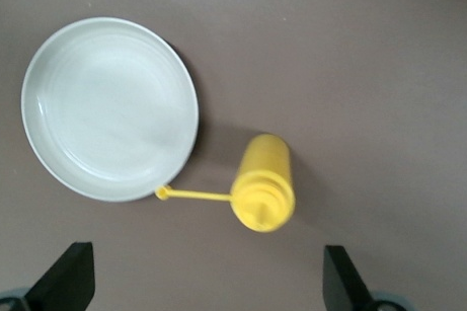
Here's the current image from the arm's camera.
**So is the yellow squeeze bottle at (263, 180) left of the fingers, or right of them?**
I'm going with right.

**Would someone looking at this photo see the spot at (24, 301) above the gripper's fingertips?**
No.

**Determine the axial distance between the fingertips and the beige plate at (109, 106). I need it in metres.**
Approx. 0.281 m.

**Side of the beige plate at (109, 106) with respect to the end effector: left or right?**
Left, no doubt.

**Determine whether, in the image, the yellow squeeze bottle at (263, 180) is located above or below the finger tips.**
In the image, the yellow squeeze bottle at (263, 180) is above the finger tips.

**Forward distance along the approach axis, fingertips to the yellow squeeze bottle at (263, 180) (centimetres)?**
About 12.6 cm along the axis.

